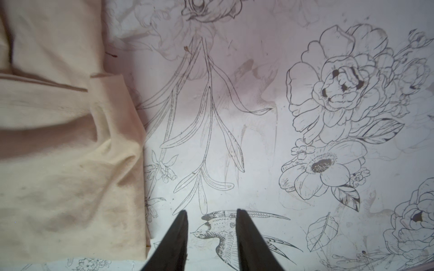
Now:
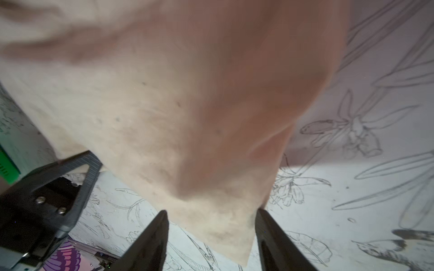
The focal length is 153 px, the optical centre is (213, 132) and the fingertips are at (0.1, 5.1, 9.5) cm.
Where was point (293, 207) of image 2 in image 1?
[153, 221]
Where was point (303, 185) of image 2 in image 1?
[153, 204]
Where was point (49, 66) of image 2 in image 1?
out of view
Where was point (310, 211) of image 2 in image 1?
[163, 220]
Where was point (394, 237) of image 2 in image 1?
[204, 222]
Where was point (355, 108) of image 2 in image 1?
[158, 158]
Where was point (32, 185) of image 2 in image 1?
out of view
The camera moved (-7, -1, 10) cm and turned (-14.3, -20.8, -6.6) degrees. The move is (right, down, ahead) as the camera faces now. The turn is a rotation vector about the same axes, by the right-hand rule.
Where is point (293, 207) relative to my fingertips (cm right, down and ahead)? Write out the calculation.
In image 1: (153, 221)
Lens distortion: small
Corrected for the turn = (153, 221) rotated by (14.3, 20.8, 6.6) degrees = (208, 168)
Shift in x = 208 - 293 = -85 px
Pixels from centre = 208 - 213 = -5 px
Depth = (focal length * move right - pixels from centre * move ahead) / shift = (153 * (-7) - (-5) * 10) / (-85) = (-1071 - (-50)) / (-85) = -1021 / (-85) = 12.0 cm
Right of the camera ~ 6.3 cm
Down from the camera ~ 5.5 cm
From the fingertips = (right, down, depth) - fingertips = (6.3, 5.5, 12.0) - (0.1, 5.1, 9.5) = (6.2, 0.4, 2.5) cm
Between the fingers? no
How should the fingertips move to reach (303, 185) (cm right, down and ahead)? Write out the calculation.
In image 1: (153, 204)
Lens distortion: small
Corrected for the turn = (153, 204) rotated by (14.3, 20.8, 6.6) degrees = (209, 155)
Shift in x = 209 - 303 = -94 px
Pixels from centre = 209 - 213 = -4 px
Depth = (focal length * move right - pixels from centre * move ahead) / shift = (153 * (-7) - (-4) * 10) / (-94) = (-1071 - (-40)) / (-94) = -1031 / (-94) = 11.0 cm
Right of the camera ~ 6.5 cm
Down from the camera ~ 3.5 cm
From the fingertips = (right, down, depth) - fingertips = (6.5, 3.5, 11.0) - (0.1, 5.1, 9.5) = (6.4, -1.6, 1.5) cm
Between the fingers? no
